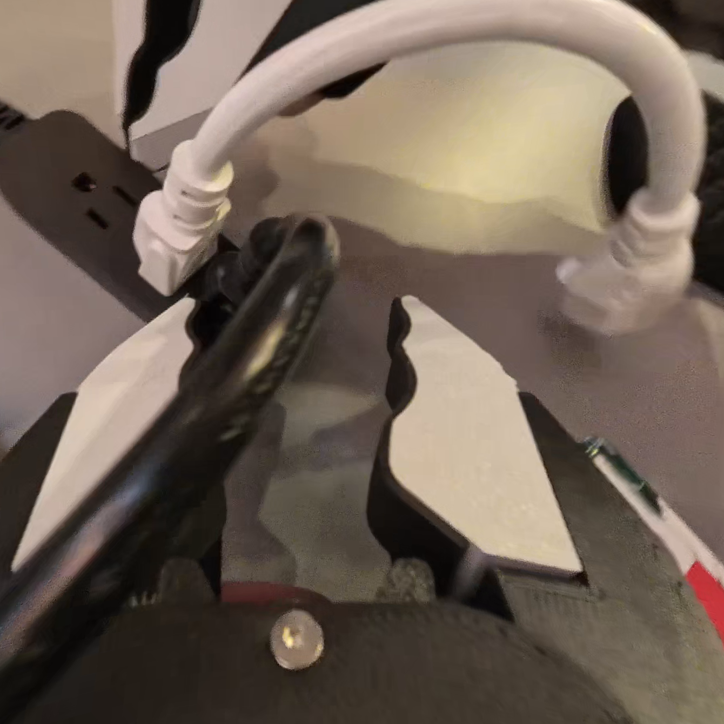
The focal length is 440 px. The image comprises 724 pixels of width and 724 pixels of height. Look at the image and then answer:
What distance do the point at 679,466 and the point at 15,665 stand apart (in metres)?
0.275

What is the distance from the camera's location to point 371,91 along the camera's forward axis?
21.8 centimetres

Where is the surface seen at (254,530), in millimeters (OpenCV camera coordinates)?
(-40, 59, 155)

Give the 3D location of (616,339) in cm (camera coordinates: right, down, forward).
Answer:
(12.7, -1.4, 24.7)

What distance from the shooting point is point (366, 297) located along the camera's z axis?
193mm

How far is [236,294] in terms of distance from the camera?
0.117m

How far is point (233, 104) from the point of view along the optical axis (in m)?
0.080

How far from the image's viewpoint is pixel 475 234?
0.737 ft

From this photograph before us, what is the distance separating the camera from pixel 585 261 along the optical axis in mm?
158

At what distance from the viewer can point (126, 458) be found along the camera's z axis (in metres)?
0.051

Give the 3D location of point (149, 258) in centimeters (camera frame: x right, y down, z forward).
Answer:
(-6.1, -3.0, 11.5)

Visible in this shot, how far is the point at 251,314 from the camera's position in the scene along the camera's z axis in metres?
0.059

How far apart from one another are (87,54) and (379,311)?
0.547 feet

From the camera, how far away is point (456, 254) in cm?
21.8
